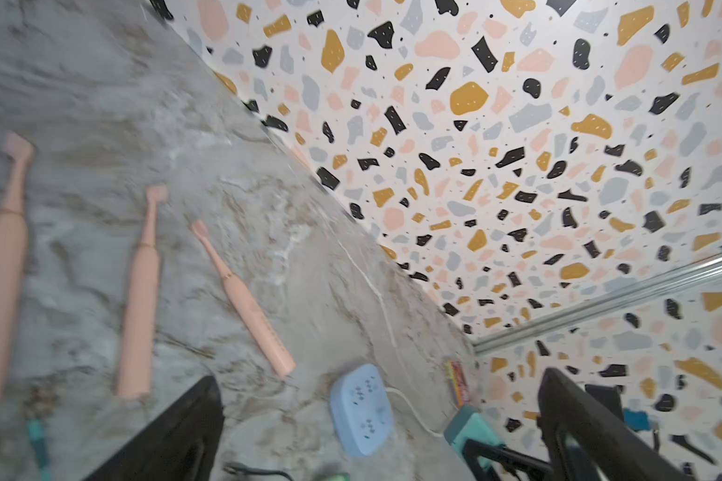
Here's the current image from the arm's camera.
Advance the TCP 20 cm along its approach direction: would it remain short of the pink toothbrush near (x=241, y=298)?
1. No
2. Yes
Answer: 2
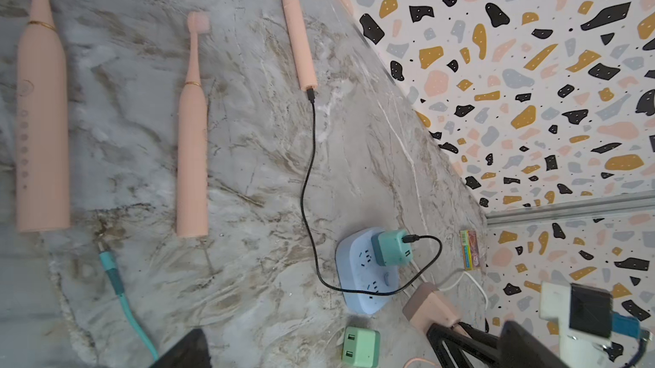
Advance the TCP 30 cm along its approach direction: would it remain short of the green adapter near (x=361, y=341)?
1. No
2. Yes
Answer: 1
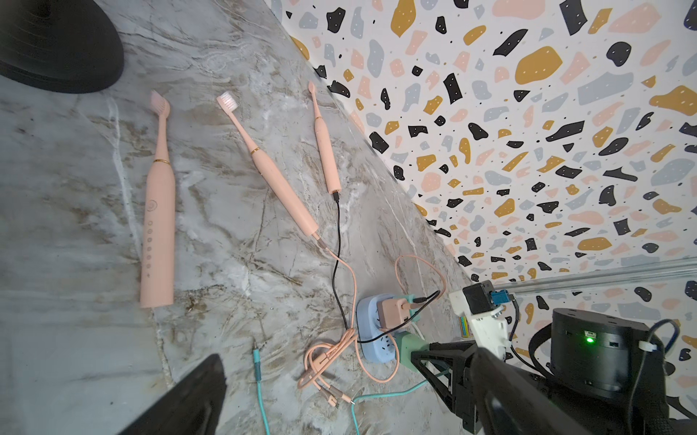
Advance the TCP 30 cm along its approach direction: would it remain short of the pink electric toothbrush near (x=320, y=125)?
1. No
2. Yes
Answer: 2
